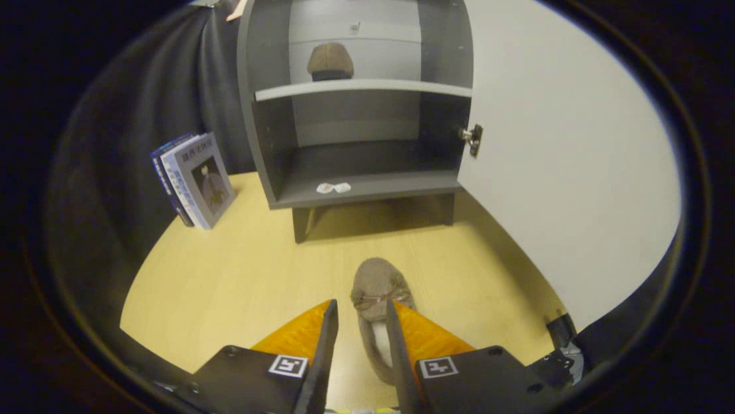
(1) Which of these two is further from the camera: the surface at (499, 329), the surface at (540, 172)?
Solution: surface at (499, 329)
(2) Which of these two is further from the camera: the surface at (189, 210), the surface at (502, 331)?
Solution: surface at (189, 210)
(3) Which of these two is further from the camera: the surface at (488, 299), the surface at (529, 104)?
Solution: surface at (488, 299)
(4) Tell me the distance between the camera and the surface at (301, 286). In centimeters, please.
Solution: 33.5
